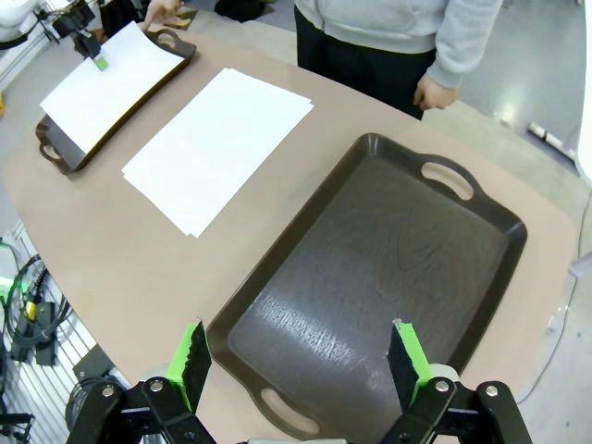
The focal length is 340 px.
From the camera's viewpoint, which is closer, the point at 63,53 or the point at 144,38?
the point at 144,38

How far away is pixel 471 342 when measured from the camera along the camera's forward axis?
1.182 ft

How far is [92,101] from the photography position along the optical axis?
0.639m

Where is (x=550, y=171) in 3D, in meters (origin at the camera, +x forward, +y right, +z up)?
(1.441, 1.386, 0.333)

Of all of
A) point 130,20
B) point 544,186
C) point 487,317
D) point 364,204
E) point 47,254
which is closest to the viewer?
point 487,317

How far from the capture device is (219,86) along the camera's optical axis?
59.4 cm

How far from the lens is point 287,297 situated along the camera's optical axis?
42.7cm

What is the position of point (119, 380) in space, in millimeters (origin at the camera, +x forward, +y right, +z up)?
(542, -350, -290)

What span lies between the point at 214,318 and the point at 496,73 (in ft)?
7.216

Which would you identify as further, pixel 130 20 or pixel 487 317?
pixel 130 20

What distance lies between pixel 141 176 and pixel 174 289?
0.223 m

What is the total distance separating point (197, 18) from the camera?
2235mm

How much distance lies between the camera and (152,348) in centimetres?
42.3

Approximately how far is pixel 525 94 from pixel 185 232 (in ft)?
7.060

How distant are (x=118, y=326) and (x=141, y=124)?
388 millimetres

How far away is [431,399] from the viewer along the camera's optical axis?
83mm

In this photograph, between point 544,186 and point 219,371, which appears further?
point 544,186

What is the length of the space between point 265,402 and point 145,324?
212 mm

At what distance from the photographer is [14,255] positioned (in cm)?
67.1

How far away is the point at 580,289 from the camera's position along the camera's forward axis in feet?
3.891

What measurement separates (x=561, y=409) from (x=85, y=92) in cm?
207.6

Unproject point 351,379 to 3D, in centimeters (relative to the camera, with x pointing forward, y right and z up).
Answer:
(37.7, 6.5, -18.0)

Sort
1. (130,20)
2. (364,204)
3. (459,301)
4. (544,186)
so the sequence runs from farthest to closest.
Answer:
1. (130,20)
2. (544,186)
3. (364,204)
4. (459,301)
